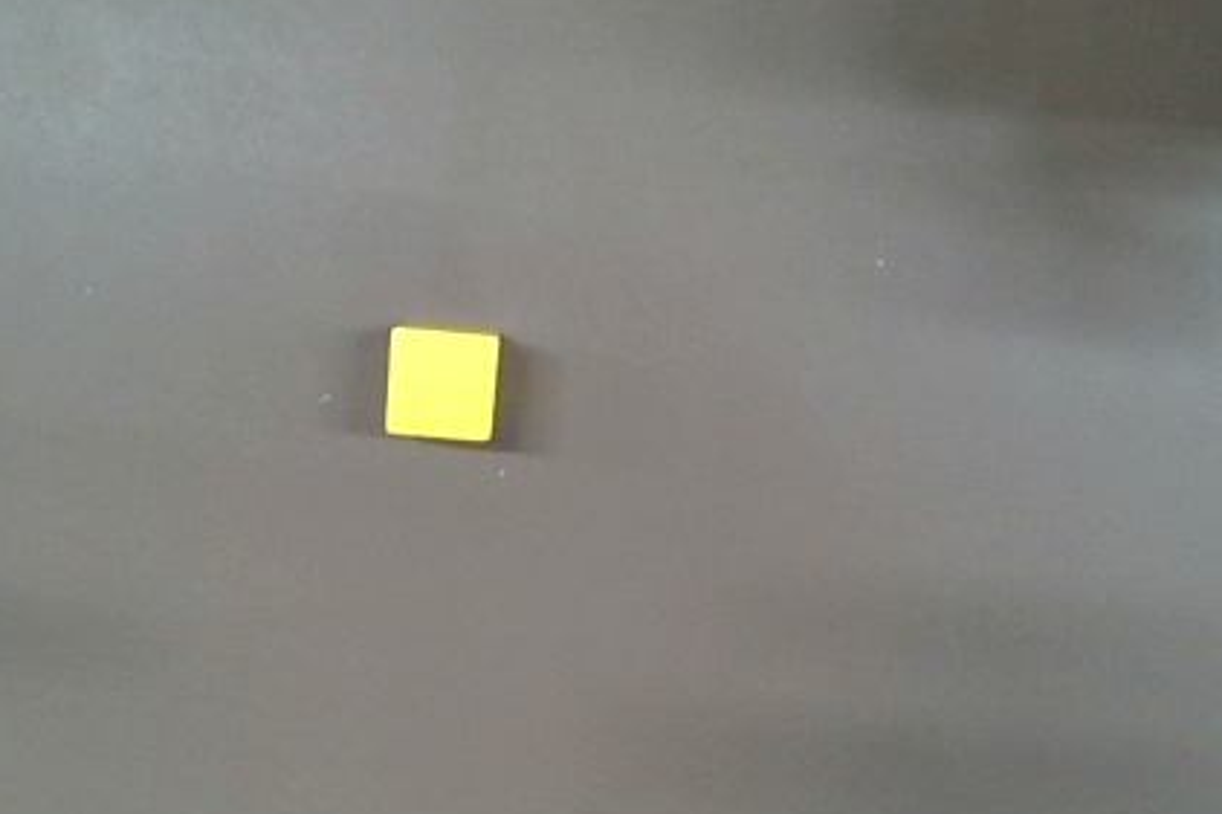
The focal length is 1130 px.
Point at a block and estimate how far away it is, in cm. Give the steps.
Location: (441, 372)
Opposite edges: (438, 437), (446, 327)
Size in the image = sqrt((446 - 438)**2 + (437 - 327)**2) = 110 px
True size ~ 5.1 cm
Depth = focal length * true size / size in the image = 1130 * 5.1 / 110 = 52.4 cm
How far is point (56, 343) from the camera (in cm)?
56.5
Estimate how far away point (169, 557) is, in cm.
58.5
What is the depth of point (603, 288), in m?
0.555
